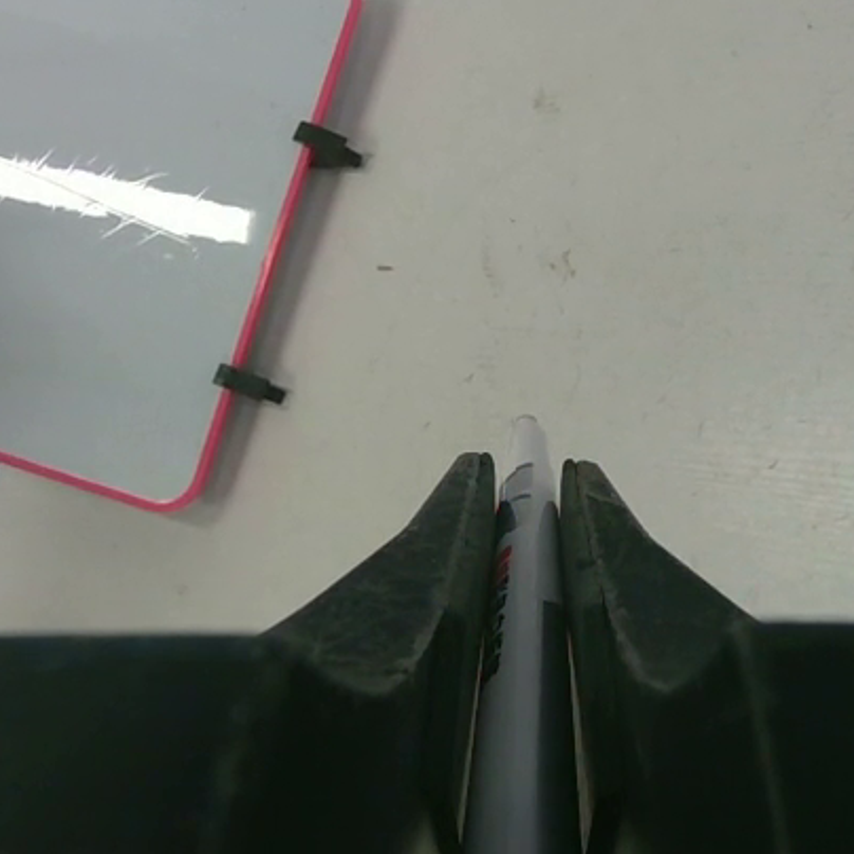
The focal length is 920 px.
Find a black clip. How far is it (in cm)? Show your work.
Location: (330, 153)
Edge pixels: (294, 140), (362, 162)
Size in the image = sqrt((362 - 294)**2 + (162 - 140)**2) = 71 px
True size ~ 4.2 cm
Distance from the camera = focal length * true size / size in the image = 920 * 4.2 / 71 = 54.4 cm
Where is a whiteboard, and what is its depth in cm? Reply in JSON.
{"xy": [26, 316], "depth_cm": 54.7}
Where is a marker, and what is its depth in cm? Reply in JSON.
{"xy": [523, 753], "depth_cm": 8.8}
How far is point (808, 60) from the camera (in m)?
0.400
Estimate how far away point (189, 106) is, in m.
0.554
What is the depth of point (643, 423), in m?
0.400
